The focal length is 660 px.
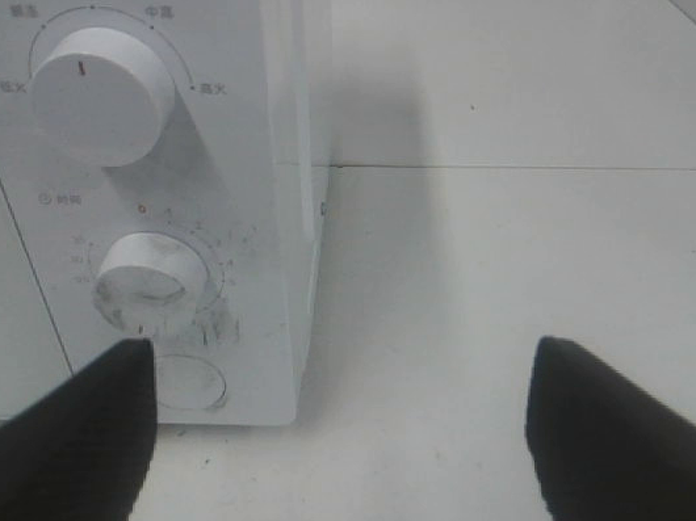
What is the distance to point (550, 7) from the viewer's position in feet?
2.602

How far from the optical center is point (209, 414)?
29.5 cm

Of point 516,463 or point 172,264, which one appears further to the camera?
point 516,463

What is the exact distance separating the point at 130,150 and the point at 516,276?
27.7 cm

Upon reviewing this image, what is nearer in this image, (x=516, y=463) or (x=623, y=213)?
(x=516, y=463)

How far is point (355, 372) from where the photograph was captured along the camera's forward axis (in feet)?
1.136

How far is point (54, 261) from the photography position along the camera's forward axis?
240mm

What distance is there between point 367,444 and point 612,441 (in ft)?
0.755

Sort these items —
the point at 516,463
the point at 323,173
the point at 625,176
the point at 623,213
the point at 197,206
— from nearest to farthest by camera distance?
the point at 197,206 → the point at 516,463 → the point at 323,173 → the point at 623,213 → the point at 625,176

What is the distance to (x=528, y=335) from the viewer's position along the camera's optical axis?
0.367m

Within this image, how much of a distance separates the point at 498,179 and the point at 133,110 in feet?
1.169

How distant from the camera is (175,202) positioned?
0.221 meters

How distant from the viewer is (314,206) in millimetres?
357

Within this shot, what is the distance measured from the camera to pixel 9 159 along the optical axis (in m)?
0.212

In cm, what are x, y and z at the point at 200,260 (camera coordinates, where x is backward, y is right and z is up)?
(-23.5, -5.3, 0.0)

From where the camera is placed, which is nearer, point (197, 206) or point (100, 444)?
point (100, 444)

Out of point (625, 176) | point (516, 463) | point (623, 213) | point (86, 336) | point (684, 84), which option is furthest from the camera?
point (684, 84)

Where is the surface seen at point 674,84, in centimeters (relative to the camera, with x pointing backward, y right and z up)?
(-62.0, 30.9, 16.7)

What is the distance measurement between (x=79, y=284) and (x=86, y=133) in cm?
7.9

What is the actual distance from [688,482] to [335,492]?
0.771ft

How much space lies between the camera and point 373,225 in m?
0.447

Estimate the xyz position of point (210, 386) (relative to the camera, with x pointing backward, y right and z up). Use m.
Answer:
(-0.282, -0.058, -0.053)
